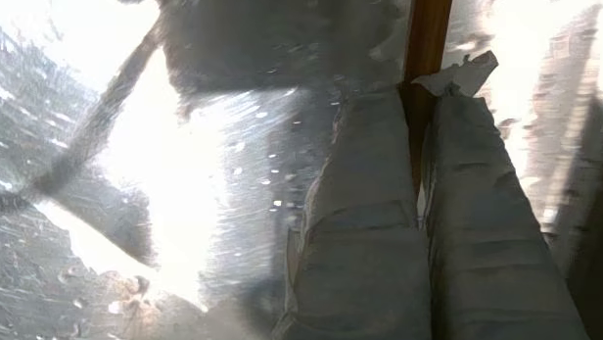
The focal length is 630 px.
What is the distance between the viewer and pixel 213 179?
188mm

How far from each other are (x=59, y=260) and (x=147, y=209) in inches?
1.26

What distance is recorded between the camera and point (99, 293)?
0.668ft

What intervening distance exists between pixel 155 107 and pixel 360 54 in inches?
2.28

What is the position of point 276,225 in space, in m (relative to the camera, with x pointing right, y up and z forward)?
(-0.007, -0.017, 0.197)

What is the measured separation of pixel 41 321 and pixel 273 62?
11.2cm

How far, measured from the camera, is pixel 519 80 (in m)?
0.176

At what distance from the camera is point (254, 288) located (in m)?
0.208

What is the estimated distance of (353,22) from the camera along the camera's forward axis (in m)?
0.168

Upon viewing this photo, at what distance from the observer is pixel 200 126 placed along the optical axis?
179mm

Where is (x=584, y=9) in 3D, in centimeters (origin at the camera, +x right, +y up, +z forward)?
(7.8, 4.4, 16.7)

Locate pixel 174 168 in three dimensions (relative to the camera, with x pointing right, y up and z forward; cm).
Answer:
(-3.6, 0.1, 18.5)

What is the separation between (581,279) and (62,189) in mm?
164

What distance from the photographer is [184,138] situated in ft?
0.593

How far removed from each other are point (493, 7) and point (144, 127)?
0.101 m

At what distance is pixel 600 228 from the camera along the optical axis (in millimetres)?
194

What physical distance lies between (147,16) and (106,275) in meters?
0.084

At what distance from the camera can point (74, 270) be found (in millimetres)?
199
